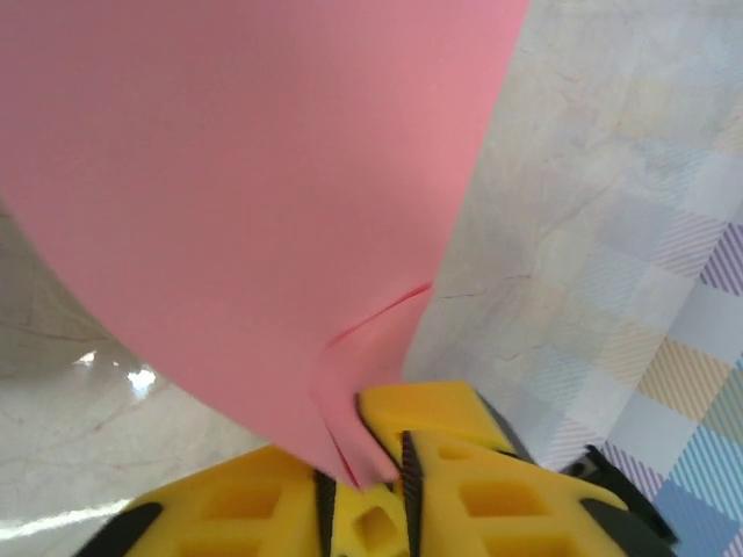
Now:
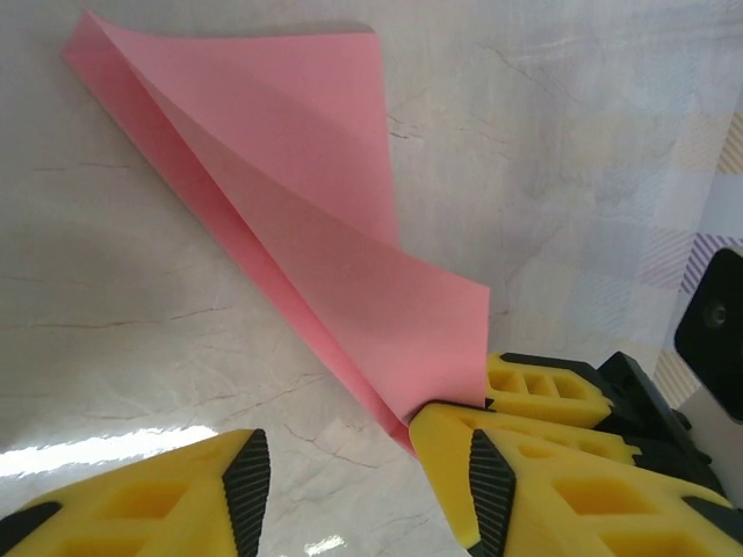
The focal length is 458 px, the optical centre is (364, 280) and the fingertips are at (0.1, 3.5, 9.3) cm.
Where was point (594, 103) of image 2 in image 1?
[672, 52]
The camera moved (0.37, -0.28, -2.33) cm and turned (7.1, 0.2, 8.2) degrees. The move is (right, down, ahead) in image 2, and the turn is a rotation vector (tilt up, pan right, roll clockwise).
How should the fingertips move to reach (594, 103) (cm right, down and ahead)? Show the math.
In image 1: (672, 52)
Lens distortion: small
Without the rotation = (672, 52) rotated by (-7.1, -0.2, -8.2) degrees = (623, 81)
Parallax in x = 623 − 594 = 29 px
Pixels from centre = 623 − 364 = 259 px
Depth = (focal length × move right − pixels from centre × move ahead) / parallax = (458 × 0.37 − 259 × (-2.33)) / 29 = (169.46 − (-603.47)) / 29 = 772.93 / 29 = 26.7 cm
Right of the camera ≈ 13.6 cm
Down from the camera ≈ -10.4 cm
Offset = (right, down, depth) − fingertips = (13.6, -10.4, 26.7) − (0.1, 3.5, 9.3) = (13.5, -13.9, 17.4) cm
Would closing now pinch that exact spot? no
